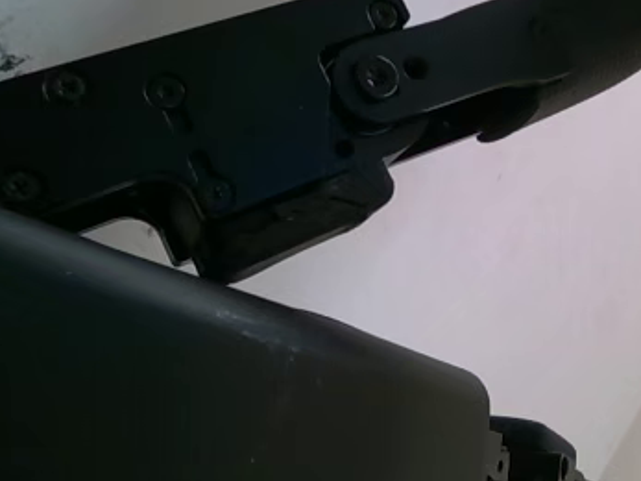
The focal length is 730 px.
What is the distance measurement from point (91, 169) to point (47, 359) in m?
0.029

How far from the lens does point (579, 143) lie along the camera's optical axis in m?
0.326

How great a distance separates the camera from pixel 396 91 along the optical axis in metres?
0.090

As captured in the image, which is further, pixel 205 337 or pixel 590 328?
pixel 590 328

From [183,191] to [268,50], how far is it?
0.020 meters

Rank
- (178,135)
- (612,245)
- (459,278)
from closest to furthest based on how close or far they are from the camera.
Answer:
1. (178,135)
2. (459,278)
3. (612,245)

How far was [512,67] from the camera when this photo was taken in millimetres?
96

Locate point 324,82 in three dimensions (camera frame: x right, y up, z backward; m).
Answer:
(0.001, 0.020, -0.090)

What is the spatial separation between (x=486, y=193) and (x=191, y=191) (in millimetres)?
214

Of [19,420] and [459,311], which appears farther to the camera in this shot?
[459,311]

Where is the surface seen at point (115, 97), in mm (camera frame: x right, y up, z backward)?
(-22, 16, -83)

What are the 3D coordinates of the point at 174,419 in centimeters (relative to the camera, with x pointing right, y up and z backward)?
(-1.2, -1.5, -6.4)

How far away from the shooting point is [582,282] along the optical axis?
394 millimetres

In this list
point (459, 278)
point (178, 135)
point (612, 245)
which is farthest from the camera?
point (612, 245)

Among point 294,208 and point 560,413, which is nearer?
point 294,208

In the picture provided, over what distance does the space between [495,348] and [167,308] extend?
301 mm

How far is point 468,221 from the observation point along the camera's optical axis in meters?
0.281

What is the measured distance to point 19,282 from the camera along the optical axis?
57 mm

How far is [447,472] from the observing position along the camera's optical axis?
93 millimetres

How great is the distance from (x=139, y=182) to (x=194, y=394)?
0.028 m

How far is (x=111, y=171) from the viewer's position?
81 mm

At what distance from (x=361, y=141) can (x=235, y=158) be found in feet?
0.052

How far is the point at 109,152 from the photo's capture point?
8.2 centimetres
